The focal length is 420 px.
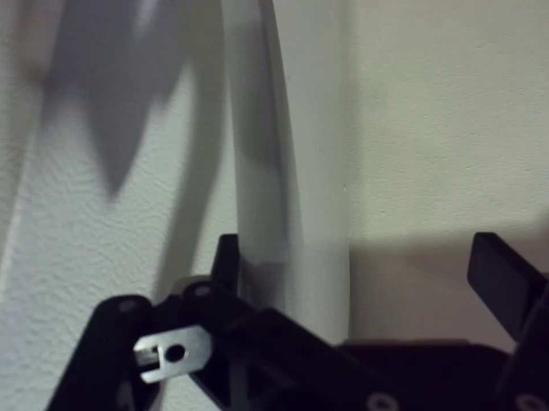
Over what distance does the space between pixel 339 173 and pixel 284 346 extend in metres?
0.777

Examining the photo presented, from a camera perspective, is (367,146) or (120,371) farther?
(367,146)

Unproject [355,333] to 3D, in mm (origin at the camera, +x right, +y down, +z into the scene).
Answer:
(162, 257, 836)

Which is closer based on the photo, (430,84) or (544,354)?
(544,354)

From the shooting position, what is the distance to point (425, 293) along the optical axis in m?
0.822

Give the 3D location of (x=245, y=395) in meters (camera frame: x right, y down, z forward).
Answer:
(-0.007, 0.046, 0.100)

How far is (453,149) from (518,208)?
0.172 meters

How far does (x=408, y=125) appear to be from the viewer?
0.920m

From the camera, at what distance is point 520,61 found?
899mm

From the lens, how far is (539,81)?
876 mm

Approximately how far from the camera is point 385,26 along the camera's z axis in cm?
100.7

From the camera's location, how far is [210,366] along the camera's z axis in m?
0.117

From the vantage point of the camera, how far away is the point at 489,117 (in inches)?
34.69

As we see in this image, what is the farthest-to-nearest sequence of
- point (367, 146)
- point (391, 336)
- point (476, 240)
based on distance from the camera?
1. point (367, 146)
2. point (391, 336)
3. point (476, 240)

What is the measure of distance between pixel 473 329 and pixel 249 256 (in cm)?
77.6

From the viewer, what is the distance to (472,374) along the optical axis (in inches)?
3.41

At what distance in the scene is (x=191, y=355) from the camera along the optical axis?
117 millimetres

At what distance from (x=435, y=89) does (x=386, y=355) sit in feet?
3.103

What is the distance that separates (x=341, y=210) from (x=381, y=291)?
0.183 metres

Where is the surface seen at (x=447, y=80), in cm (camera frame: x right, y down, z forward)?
(38.4, -27.8, 92.7)

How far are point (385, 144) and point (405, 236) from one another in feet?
0.686

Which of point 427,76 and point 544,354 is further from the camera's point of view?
point 427,76

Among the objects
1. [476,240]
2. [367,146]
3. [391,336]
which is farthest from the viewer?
[367,146]
